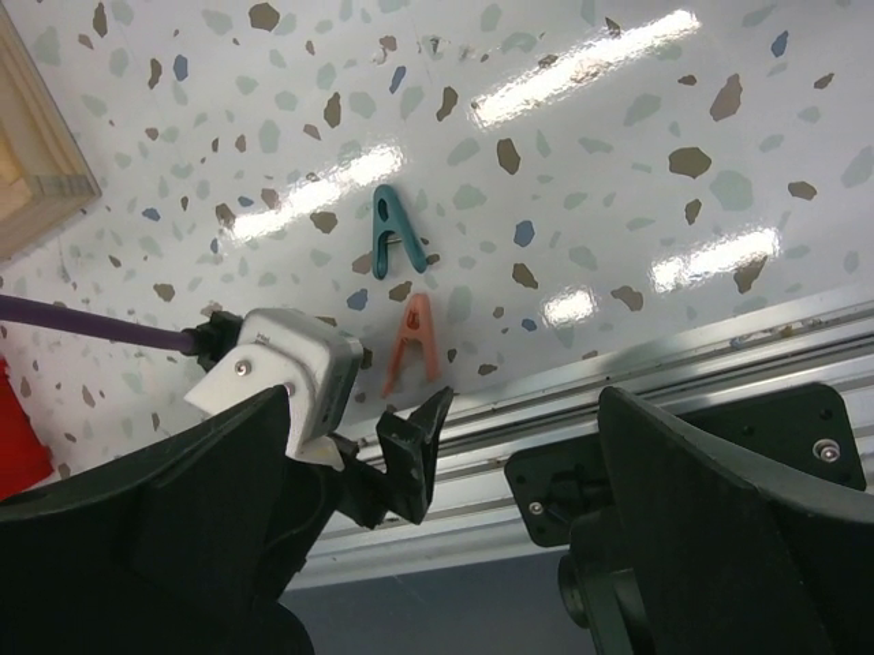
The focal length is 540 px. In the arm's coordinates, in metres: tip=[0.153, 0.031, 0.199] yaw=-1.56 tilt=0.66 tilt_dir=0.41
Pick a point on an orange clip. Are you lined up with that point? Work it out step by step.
Orange clip: pixel (417, 326)
Spot straight below the gripper: (539, 282)
Error right in the picture ≈ -0.077 m
Error up in the picture ≈ -0.032 m
Picture right, in the arm's axes = (cos(yaw), sin(yaw)) = (cos(-1.56), sin(-1.56)) = (0.011, -1.000)
Picture up, in the arm's axes = (-sin(yaw), cos(yaw)) = (1.000, 0.011)
Move = error right × picture right + error up × picture up = -0.077 × (0.011, -1.000) + (-0.032) × (1.000, 0.011) = (-0.033, 0.077) m
Goal = tip + move = (0.153, 0.031) + (-0.033, 0.077) = (0.120, 0.108) m
Distance to move = √((-0.033)² + 0.077²) = 0.084 m
Lined up (within 0.02 m)? 0.084 ≥ 0.02, so no
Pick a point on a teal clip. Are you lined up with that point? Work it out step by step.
Teal clip: pixel (389, 217)
Spot straight below the gripper: (539, 282)
Error right in the picture ≈ -0.091 m
Error up in the picture ≈ 0.038 m
Picture right, in the arm's axes = (cos(yaw), sin(yaw)) = (cos(-1.56), sin(-1.56)) = (0.011, -1.000)
Picture up, in the arm's axes = (-sin(yaw), cos(yaw)) = (1.000, 0.011)
Move = error right × picture right + error up × picture up = -0.091 × (0.011, -1.000) + 0.038 × (1.000, 0.011) = (0.037, 0.091) m
Goal = tip + move = (0.153, 0.031) + (0.037, 0.091) = (0.190, 0.122) m
Distance to move = √(0.037² + 0.091²) = 0.098 m
Lined up (within 0.02 m)? 0.098 ≥ 0.02, so no
